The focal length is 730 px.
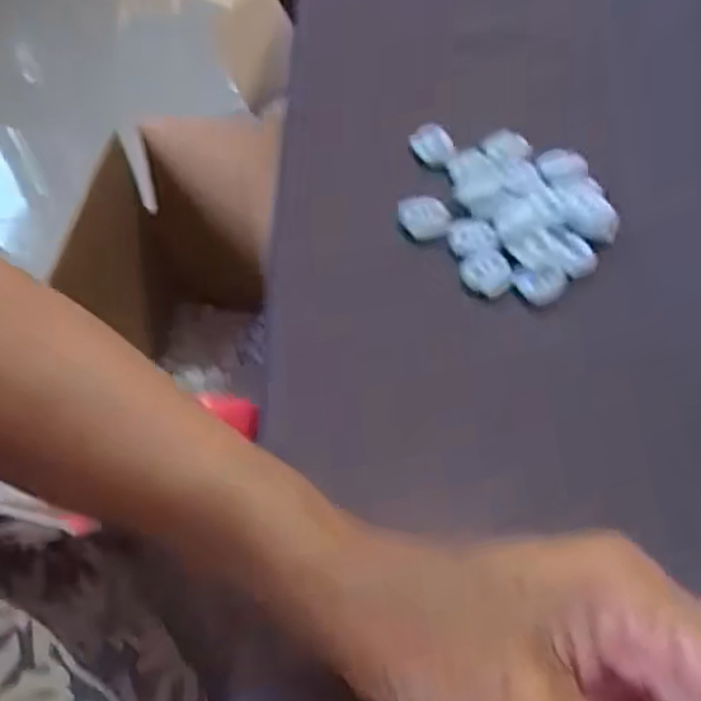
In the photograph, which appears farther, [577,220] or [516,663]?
[577,220]

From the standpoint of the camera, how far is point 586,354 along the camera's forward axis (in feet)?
1.990

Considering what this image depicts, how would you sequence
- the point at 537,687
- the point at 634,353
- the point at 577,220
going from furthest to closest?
the point at 634,353, the point at 577,220, the point at 537,687

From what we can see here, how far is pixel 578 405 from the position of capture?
629mm

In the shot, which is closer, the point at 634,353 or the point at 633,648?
the point at 633,648

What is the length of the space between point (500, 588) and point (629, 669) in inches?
1.58

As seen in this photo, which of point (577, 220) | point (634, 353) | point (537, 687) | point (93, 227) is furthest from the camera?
point (93, 227)

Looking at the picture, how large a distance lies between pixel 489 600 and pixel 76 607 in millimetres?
194

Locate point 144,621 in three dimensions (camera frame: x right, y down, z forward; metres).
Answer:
(-0.087, 0.115, 0.304)

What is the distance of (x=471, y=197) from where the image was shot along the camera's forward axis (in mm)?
358

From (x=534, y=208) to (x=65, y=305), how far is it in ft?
0.686

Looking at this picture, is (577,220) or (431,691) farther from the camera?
(577,220)

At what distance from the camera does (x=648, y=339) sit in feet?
1.943

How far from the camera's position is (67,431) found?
0.812 feet

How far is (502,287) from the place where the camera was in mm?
335

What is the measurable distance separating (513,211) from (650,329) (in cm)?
29.6

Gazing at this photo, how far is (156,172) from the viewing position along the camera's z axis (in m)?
0.767

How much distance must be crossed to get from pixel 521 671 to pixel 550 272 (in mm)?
198

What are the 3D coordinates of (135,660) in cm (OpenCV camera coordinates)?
(-8.8, 12.7, 29.2)

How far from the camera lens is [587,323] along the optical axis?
23.20 inches

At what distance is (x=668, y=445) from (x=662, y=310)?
129 millimetres

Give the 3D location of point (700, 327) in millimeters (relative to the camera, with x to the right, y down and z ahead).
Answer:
(279, -18, 586)

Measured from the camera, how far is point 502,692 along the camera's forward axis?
17.7cm
